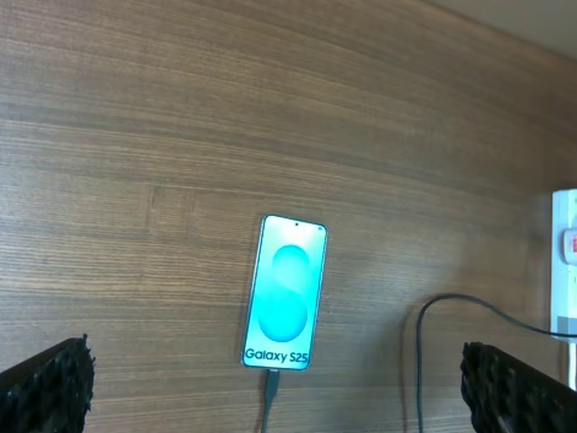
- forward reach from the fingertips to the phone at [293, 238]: 27.9 cm
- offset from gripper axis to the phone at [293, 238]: right 0.8 cm and down 11.8 cm
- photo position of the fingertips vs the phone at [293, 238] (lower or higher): lower
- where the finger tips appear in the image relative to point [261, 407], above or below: above
